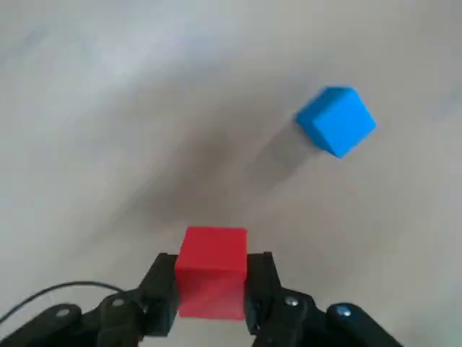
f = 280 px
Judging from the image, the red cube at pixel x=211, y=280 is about 4.3 cm long.
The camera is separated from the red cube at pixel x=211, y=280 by 12.0 cm.
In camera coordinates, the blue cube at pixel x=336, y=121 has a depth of 18.9 cm.
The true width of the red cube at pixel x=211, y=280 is 3.0 cm.
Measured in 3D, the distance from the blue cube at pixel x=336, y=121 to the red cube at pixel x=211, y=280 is 13.3 cm.
